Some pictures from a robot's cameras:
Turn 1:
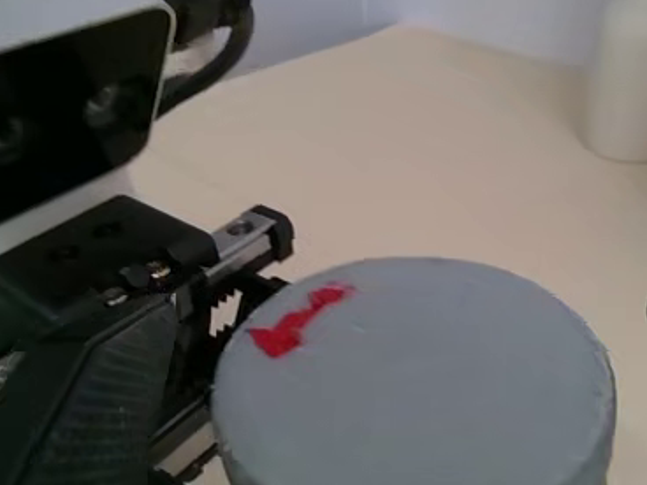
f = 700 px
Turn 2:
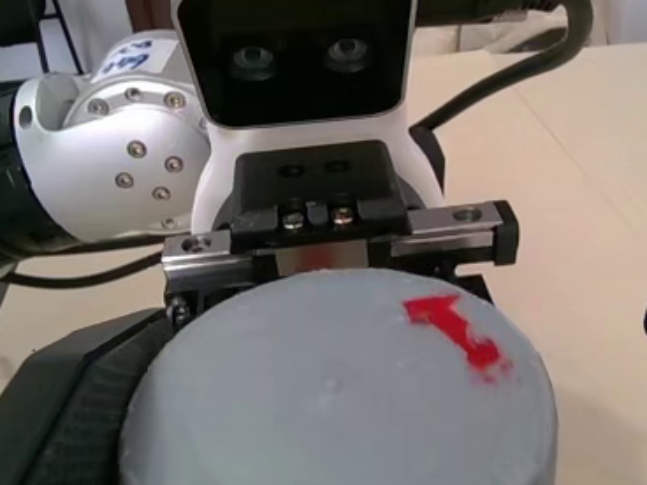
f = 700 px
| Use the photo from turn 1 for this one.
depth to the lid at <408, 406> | 7.8 cm |
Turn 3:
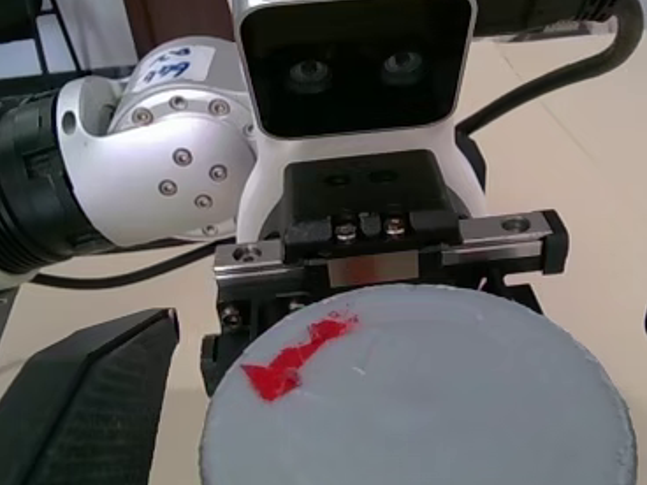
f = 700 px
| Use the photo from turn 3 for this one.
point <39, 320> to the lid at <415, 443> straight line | 37.4 cm |
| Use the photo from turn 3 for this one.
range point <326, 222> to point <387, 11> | 4.4 cm |
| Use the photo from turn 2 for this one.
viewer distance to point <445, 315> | 8.2 cm |
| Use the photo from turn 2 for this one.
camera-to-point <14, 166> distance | 22.1 cm |
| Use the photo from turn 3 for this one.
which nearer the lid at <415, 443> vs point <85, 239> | the lid at <415, 443> |
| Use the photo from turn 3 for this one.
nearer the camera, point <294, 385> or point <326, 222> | point <294, 385> |
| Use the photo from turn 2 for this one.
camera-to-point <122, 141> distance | 21.4 cm |
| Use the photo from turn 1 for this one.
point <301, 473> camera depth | 7.3 cm |
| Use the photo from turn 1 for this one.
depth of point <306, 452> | 7.5 cm |
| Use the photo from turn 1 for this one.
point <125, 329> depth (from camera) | 8.4 cm |
